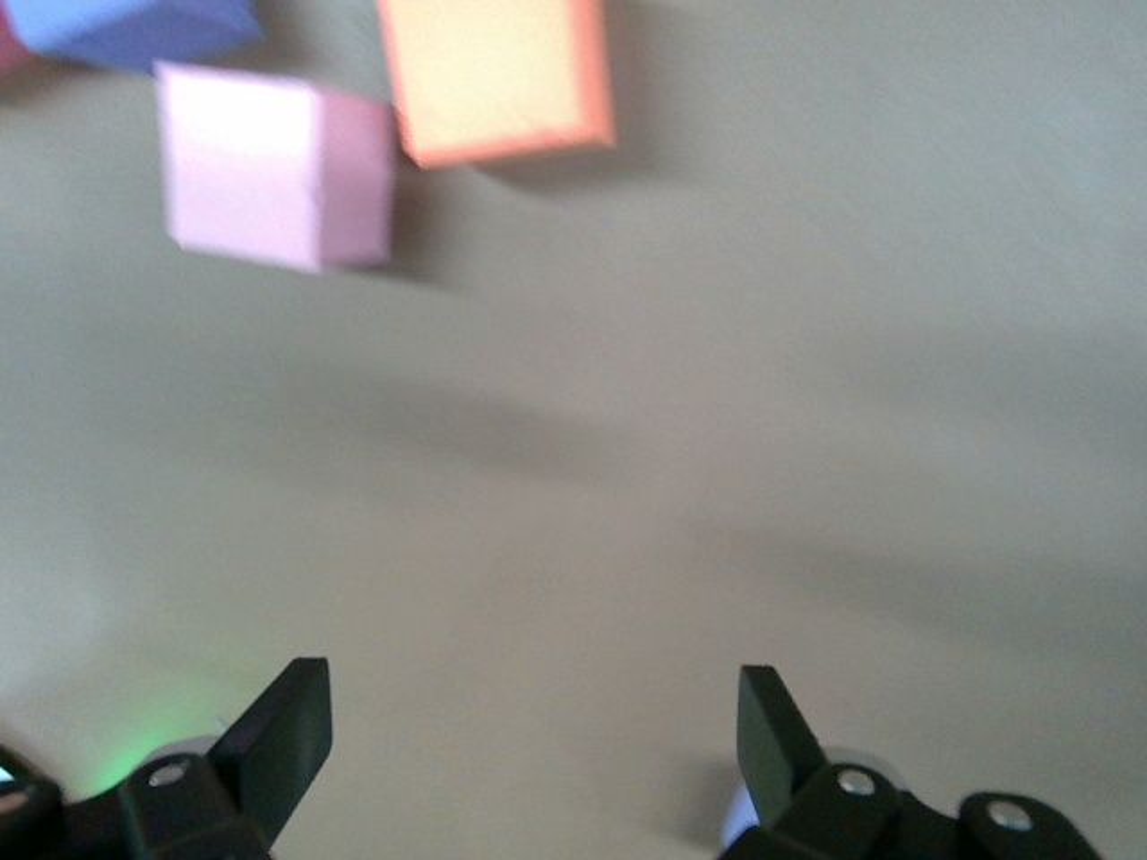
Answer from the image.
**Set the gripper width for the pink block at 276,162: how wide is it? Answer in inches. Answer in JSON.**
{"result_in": 3.3}

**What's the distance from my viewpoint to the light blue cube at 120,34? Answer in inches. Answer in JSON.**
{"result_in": 10.1}

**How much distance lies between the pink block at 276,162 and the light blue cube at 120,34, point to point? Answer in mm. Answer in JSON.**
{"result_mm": 84}

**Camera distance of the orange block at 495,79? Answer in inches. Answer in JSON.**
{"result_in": 8.7}

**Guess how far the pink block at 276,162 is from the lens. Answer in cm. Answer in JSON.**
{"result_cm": 24.3}

